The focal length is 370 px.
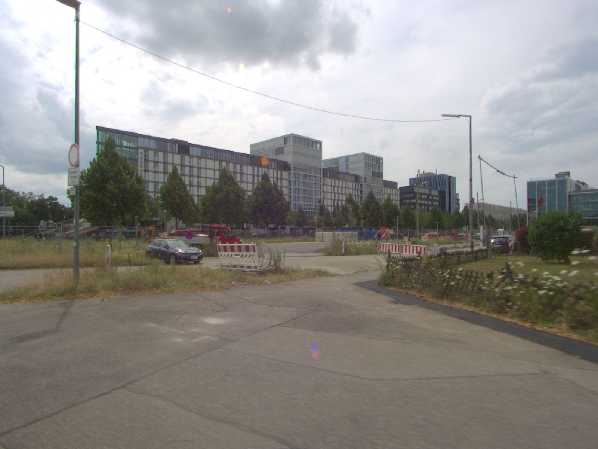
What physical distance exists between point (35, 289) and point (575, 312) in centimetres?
1112

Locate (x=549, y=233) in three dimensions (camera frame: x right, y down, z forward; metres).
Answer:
(9.89, 0.36, 14.93)

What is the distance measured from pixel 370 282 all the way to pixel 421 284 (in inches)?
95.7

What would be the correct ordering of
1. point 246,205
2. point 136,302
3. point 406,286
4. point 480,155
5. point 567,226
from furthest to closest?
point 246,205 > point 480,155 > point 567,226 > point 406,286 > point 136,302

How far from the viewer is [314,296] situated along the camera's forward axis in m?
8.73

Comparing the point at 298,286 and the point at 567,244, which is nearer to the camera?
the point at 298,286

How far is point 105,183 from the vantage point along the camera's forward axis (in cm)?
4748

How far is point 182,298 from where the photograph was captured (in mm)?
8071

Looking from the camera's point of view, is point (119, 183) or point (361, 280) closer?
point (361, 280)

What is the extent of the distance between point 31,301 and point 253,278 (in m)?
5.95

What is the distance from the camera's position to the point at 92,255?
19.1m

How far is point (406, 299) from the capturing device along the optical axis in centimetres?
829

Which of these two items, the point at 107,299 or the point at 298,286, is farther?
the point at 298,286

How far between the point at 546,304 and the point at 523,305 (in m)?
0.33

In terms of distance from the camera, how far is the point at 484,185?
70.7 ft

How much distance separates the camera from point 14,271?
611 inches

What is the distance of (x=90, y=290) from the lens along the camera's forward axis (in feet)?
27.9

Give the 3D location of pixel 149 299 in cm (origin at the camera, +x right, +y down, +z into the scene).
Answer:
(-323, 157, 777)

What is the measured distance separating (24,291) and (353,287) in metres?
8.45

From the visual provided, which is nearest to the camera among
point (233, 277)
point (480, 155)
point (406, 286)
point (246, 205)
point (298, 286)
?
point (406, 286)

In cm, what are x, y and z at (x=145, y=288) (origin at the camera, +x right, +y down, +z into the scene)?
(-389, 155, 909)

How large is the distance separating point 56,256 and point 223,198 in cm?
4542

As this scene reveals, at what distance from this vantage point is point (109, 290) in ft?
27.7
